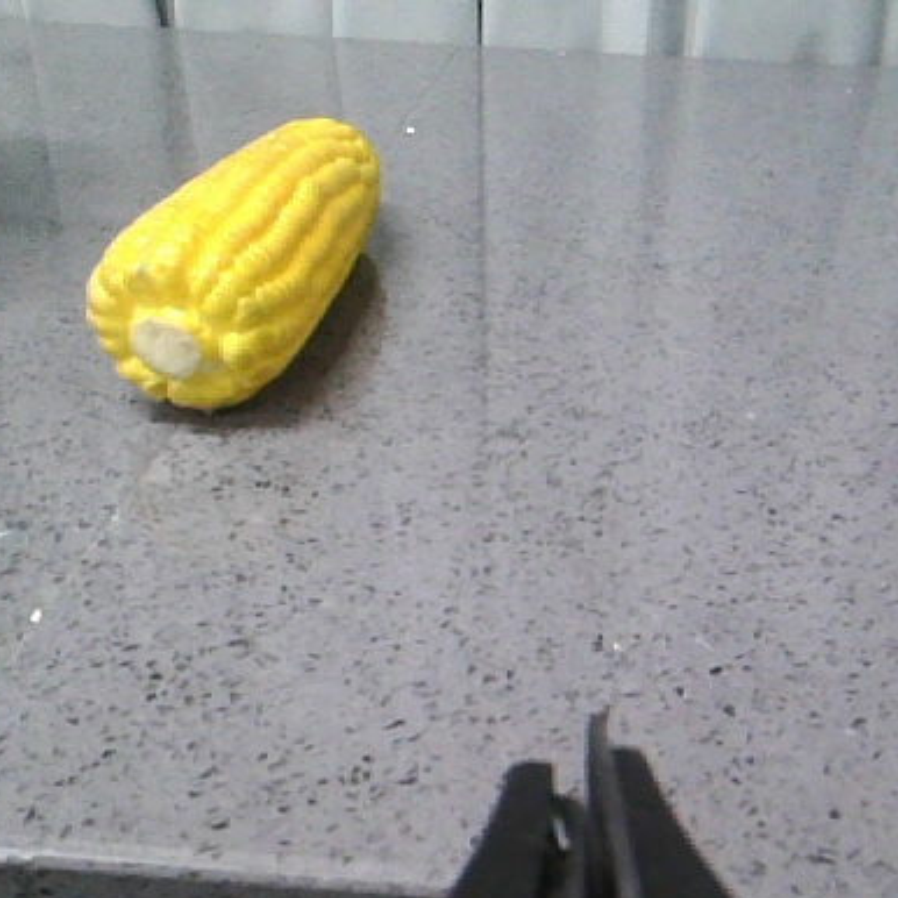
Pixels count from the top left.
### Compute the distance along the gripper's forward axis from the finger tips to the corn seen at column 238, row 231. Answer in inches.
7.8

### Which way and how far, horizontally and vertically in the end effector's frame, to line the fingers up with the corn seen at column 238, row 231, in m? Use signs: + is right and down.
(-0.084, -0.040)

